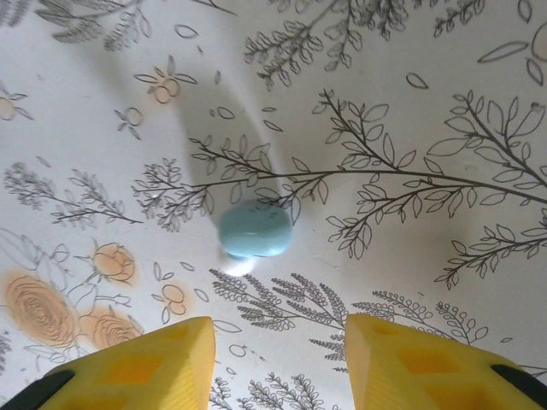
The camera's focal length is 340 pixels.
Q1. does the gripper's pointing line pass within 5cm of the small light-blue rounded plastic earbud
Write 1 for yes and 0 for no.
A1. 1

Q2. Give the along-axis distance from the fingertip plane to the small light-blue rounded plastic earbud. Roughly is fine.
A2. 2cm.

